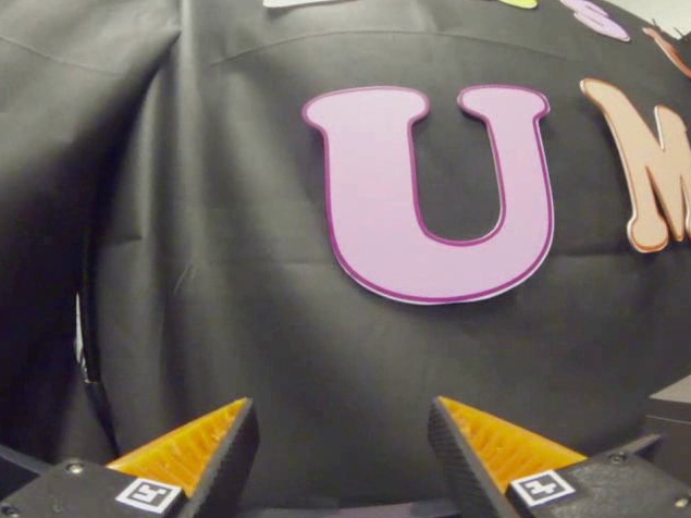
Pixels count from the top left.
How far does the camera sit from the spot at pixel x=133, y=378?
30.1 cm from the camera.
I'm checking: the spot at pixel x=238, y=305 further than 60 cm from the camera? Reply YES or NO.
NO
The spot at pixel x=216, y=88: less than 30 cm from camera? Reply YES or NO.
NO
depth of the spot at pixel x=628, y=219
Close to 34.8 cm.
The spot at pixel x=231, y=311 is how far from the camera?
I'd estimate 35.5 cm.
